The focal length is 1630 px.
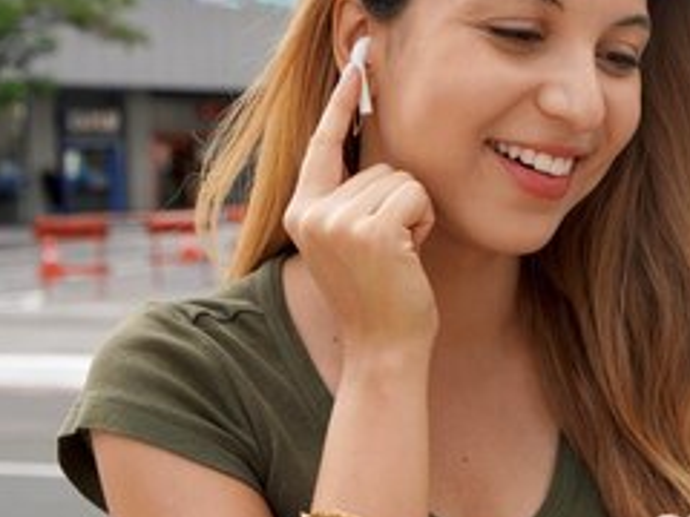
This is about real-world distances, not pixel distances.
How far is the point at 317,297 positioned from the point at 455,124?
0.78 ft

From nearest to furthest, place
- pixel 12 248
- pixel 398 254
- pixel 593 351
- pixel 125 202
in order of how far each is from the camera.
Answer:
pixel 398 254
pixel 593 351
pixel 12 248
pixel 125 202

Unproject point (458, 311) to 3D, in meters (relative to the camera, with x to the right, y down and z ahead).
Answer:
(0.13, 0.06, 1.86)

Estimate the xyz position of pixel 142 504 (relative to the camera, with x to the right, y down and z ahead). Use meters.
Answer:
(-0.19, 0.23, 1.55)

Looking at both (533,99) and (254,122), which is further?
(254,122)

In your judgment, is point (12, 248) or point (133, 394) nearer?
point (133, 394)

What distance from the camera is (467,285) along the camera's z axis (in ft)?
6.09

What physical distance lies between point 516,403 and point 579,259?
28 centimetres

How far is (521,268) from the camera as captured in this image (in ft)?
6.72

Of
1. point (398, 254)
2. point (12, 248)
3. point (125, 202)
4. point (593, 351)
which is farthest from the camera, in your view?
point (125, 202)

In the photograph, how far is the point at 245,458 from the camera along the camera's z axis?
5.21ft

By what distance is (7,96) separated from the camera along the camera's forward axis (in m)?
36.9

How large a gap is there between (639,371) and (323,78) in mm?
516

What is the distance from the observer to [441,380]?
1820 mm

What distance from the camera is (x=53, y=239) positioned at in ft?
80.5

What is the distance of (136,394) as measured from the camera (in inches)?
61.8

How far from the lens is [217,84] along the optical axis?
53.5 m

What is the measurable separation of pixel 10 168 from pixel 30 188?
900mm

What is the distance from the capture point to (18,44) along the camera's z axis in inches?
1543

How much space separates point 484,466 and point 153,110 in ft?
173

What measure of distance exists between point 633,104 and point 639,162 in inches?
11.8

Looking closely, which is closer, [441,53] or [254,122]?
[441,53]

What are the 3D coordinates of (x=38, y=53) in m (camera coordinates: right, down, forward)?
(-6.78, -4.59, 37.97)
